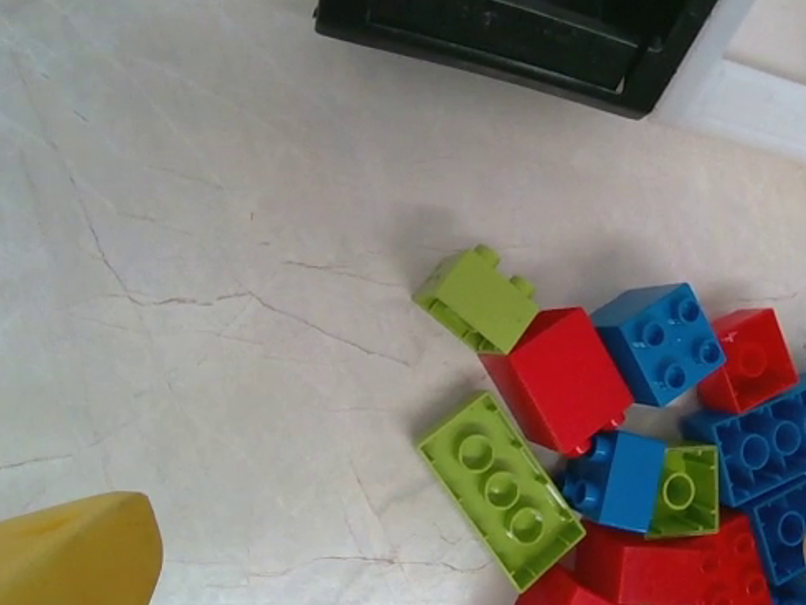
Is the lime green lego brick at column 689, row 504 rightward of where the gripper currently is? yes
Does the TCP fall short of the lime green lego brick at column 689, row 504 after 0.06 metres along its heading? yes
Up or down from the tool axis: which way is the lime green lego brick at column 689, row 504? down
